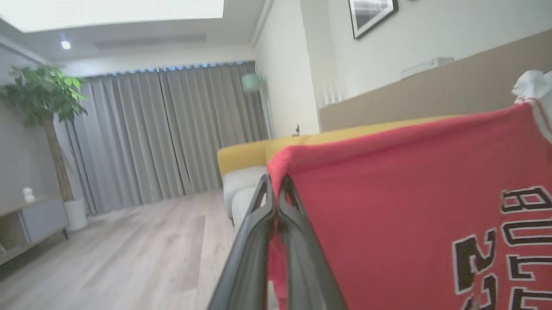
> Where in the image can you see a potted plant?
[43, 103]
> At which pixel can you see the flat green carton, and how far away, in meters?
No flat green carton in view.
